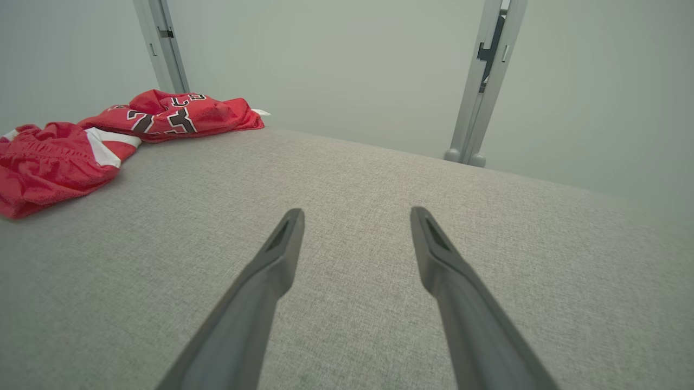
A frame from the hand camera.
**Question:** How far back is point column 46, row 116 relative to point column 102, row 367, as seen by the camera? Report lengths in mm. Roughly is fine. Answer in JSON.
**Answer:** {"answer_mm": 470}

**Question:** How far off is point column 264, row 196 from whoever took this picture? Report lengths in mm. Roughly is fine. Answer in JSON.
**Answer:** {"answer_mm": 296}

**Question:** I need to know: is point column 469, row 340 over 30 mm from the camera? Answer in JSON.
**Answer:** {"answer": true}

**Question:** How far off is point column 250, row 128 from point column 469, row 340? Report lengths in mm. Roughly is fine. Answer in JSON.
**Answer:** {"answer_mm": 507}

